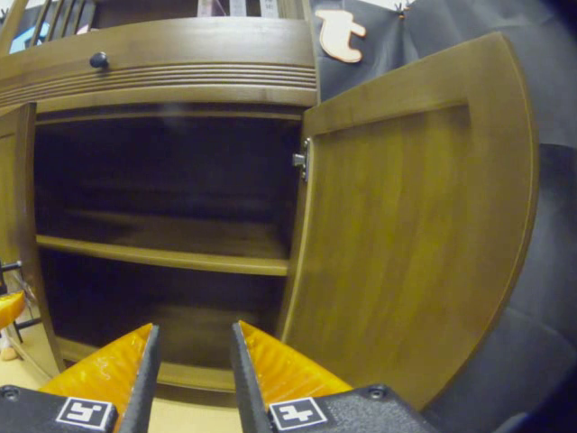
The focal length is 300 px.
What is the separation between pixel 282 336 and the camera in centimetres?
38.1

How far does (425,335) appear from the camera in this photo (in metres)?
0.130

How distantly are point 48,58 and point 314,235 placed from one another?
1.597 feet

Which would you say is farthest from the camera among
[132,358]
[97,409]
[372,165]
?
[372,165]

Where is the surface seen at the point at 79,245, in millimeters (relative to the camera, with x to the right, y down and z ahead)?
(-296, 51, 337)

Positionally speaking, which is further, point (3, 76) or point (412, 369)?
point (3, 76)

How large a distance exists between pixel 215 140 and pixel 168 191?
0.183 meters

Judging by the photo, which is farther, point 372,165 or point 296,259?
point 296,259

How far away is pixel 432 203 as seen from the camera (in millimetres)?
139

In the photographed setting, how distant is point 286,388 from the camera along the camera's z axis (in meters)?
0.087

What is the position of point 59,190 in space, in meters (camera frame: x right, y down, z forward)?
(-0.568, -0.077, 0.562)

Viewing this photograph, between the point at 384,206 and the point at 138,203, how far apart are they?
0.627 metres

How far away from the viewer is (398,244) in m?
0.168

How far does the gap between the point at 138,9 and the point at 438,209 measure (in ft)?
3.117

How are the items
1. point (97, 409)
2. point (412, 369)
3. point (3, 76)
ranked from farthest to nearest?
point (3, 76) → point (412, 369) → point (97, 409)

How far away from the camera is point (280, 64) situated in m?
0.326

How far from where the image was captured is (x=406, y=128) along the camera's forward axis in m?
0.155

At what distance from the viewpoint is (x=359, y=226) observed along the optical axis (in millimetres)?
219

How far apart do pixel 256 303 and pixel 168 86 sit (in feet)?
2.088

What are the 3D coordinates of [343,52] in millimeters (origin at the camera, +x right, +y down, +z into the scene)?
(264, -689, 944)

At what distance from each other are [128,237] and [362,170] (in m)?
0.383

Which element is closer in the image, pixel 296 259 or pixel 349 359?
pixel 349 359

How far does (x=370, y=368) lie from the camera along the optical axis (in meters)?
0.172
